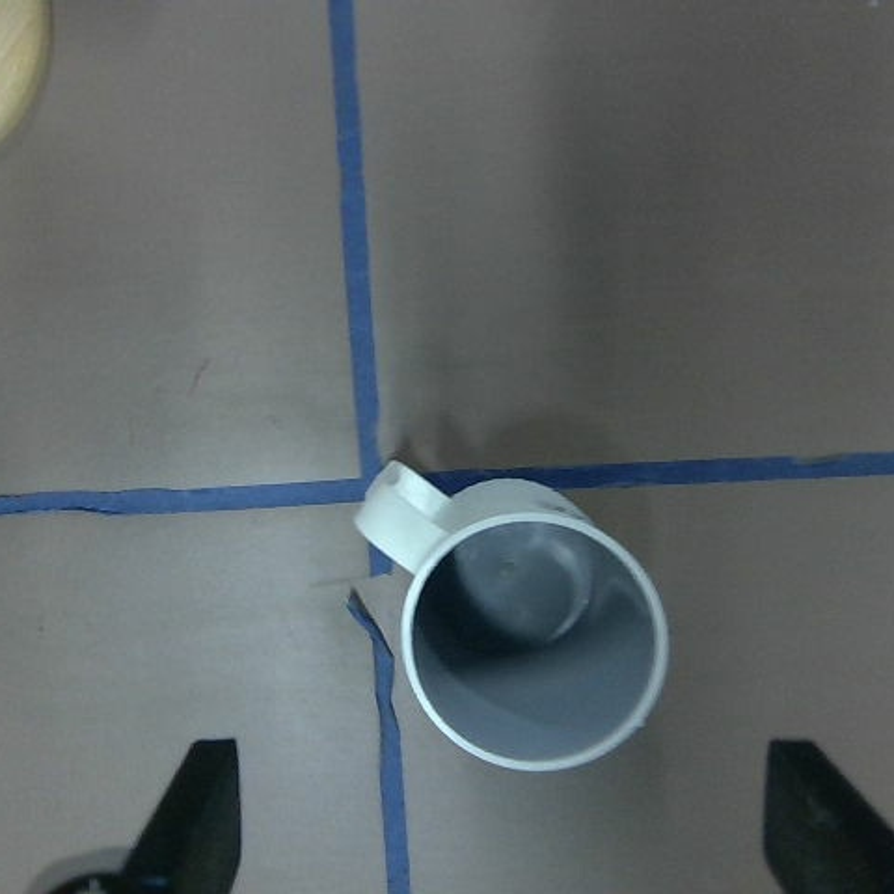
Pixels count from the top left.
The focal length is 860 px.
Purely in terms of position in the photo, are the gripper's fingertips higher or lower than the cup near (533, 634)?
lower
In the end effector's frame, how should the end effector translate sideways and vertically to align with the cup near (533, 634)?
right: 30 mm and down: 45 mm
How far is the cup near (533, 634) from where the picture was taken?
approximately 370 mm
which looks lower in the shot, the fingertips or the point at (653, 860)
the point at (653, 860)
